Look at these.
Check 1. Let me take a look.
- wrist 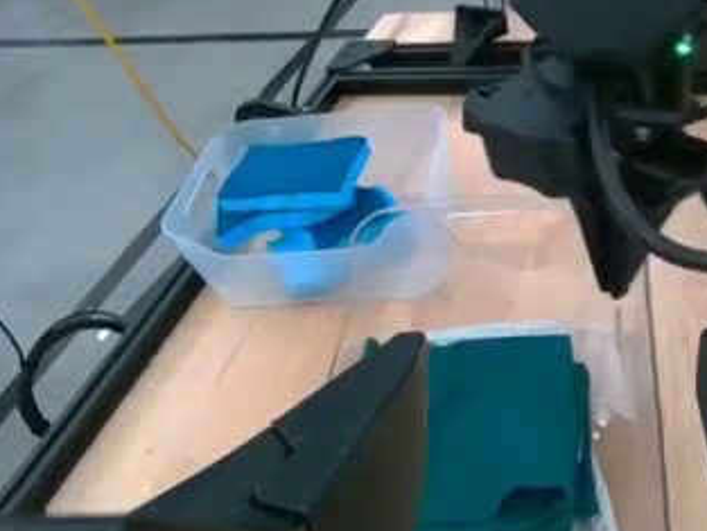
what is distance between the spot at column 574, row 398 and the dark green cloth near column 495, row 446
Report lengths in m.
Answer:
0.05 m
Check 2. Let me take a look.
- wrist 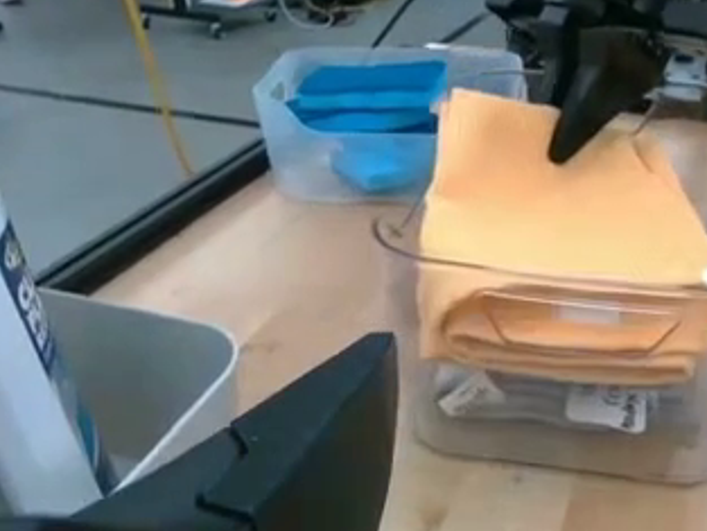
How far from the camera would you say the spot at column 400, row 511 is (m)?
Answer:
0.31 m
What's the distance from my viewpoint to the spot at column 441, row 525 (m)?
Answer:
0.30 m
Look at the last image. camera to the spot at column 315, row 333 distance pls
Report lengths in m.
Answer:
0.42 m
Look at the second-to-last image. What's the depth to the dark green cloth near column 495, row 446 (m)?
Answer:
0.36 m
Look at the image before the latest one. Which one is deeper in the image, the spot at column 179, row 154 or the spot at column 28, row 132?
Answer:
the spot at column 28, row 132
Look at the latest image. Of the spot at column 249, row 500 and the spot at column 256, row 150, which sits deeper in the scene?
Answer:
the spot at column 256, row 150
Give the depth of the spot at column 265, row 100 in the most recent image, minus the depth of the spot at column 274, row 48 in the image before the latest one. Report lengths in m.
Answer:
-2.38 m
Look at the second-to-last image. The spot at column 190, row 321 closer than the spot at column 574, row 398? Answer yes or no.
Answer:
no
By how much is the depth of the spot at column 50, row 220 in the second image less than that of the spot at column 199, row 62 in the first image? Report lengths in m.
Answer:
0.55 m
